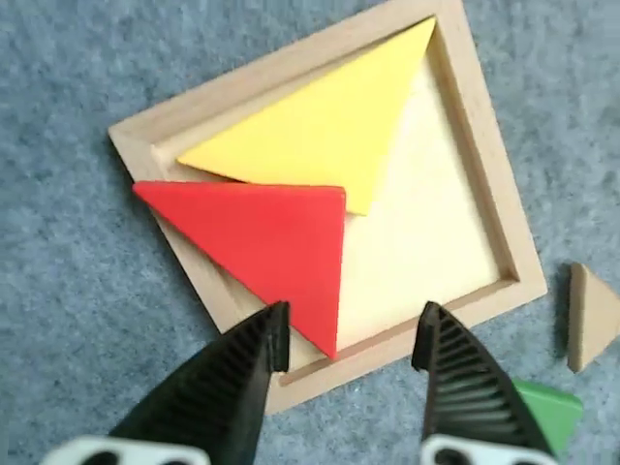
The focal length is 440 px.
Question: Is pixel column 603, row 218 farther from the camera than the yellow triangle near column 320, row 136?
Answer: yep

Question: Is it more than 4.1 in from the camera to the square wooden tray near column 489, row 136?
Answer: yep

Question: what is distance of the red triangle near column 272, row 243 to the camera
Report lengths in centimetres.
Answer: around 15.0 cm

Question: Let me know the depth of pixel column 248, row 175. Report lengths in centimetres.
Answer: around 14.9 cm

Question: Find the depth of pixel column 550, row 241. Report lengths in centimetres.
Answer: around 17.7 cm

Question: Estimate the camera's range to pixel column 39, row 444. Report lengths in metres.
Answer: around 0.178 m

